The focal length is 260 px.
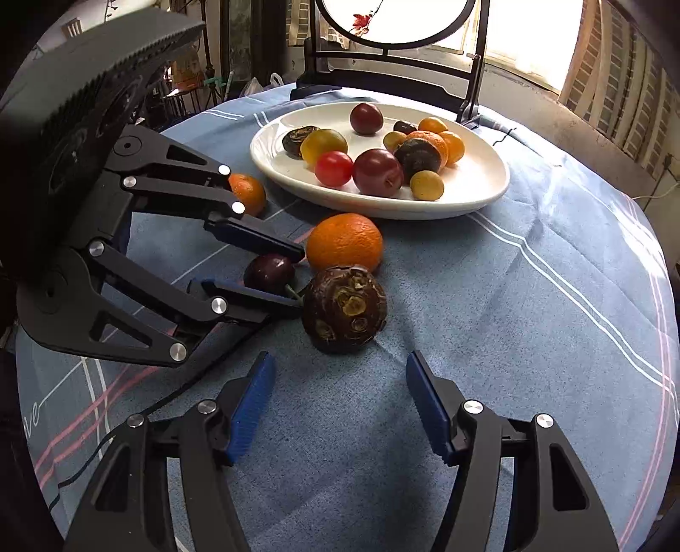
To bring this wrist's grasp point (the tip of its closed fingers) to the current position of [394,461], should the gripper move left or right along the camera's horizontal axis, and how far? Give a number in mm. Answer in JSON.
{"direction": "right", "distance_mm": 22}

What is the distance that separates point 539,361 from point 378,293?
0.111m

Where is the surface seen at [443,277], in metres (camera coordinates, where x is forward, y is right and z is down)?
(0.158, 0.065, -0.007)

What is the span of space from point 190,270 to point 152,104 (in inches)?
171.40

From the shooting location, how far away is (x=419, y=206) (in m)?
0.147

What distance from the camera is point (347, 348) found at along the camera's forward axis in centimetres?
13.1

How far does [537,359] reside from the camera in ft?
0.400

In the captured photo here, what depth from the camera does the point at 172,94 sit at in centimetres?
187.9

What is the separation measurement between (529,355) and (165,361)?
0.608ft

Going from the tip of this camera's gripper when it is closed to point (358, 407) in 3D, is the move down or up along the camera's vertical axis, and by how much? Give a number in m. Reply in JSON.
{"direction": "down", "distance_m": 0.018}

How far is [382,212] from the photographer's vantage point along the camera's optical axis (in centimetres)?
15.8

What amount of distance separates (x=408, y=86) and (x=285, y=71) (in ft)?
4.590

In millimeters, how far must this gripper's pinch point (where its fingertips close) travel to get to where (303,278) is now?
57

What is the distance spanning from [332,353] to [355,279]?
0.133 ft

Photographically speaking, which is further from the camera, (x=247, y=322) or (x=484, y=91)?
(x=484, y=91)

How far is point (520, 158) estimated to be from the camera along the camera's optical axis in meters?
0.295

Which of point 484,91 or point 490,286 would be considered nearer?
point 490,286

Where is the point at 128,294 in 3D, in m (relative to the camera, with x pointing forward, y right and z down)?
(0.079, -0.084, 0.002)

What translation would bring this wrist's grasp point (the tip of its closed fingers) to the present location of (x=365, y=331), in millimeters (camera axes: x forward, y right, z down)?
(-9, 10, -17)

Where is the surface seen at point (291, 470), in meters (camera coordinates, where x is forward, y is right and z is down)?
(0.093, -0.022, 0.080)

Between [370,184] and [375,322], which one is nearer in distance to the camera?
[375,322]

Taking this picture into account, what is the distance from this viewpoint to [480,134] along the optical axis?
0.339 m

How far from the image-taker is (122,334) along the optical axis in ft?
0.417

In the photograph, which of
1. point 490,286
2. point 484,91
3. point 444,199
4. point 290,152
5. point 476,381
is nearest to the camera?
point 476,381

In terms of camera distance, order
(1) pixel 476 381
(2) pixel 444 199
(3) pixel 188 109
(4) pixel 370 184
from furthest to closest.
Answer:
(3) pixel 188 109 > (2) pixel 444 199 > (4) pixel 370 184 > (1) pixel 476 381

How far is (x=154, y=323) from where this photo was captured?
0.135 meters

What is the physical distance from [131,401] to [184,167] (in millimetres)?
133
